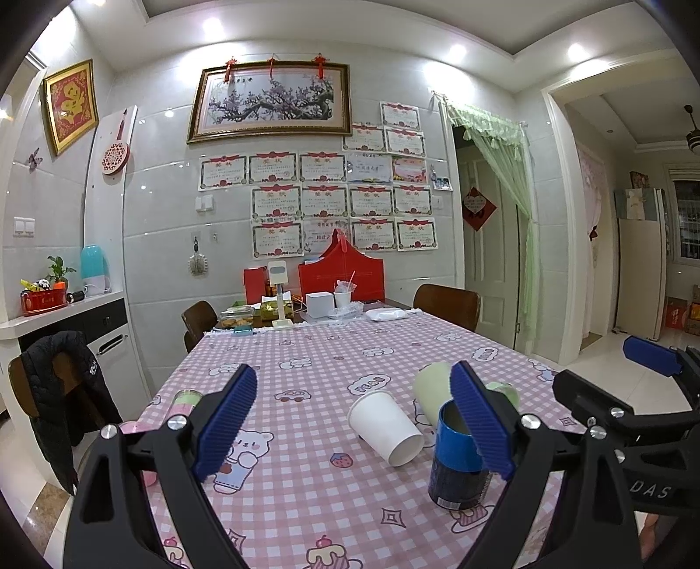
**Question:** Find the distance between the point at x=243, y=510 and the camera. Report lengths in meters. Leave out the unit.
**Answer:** 0.20

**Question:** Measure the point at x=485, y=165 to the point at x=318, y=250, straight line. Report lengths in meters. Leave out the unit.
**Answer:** 1.81

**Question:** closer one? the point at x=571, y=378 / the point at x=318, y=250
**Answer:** point at x=571, y=378

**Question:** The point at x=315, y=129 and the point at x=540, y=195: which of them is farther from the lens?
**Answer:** point at x=540, y=195

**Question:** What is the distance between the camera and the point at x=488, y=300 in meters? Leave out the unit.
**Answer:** 2.33

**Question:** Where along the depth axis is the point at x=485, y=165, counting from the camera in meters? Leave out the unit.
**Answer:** 2.07

